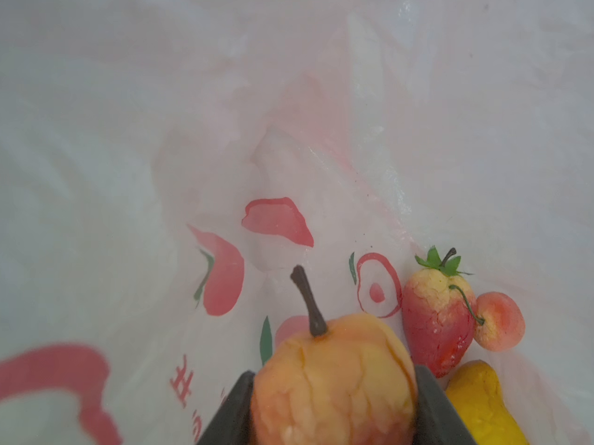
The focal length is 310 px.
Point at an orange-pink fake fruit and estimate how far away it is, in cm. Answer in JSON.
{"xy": [334, 392], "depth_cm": 6.9}
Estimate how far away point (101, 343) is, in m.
0.166
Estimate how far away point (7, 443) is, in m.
0.141
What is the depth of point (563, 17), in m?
0.243
